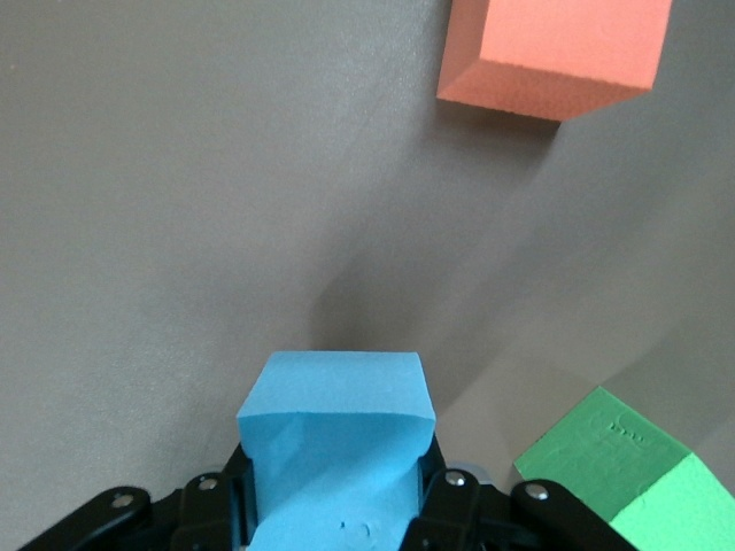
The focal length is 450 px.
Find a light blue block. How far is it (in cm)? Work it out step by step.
Location: (335, 425)
Edges: (245, 451), (426, 451)
Size in pixels = 426 - 245 = 181 px
Physical size ≈ 5.3 cm
Distance from the camera = focal length · physical size / size in pixels = 450 · 5.3 / 181 = 13.2 cm
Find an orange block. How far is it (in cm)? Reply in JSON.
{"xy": [557, 60], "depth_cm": 14.1}
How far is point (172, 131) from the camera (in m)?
0.19
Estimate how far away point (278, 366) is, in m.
0.15
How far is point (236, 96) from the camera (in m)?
0.19
